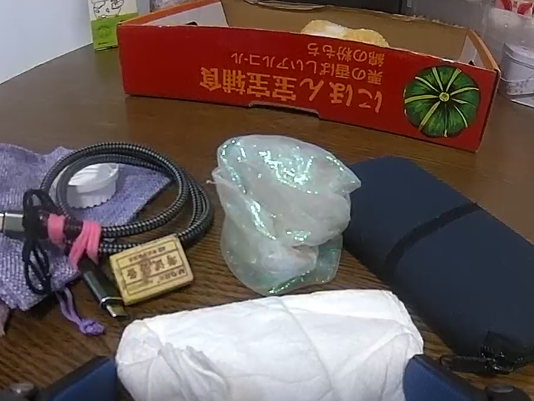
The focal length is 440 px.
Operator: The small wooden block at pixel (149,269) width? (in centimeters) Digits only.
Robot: 3.1
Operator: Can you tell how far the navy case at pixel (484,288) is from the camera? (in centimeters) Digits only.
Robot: 16.1
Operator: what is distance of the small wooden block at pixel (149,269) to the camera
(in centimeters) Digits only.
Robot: 18.1
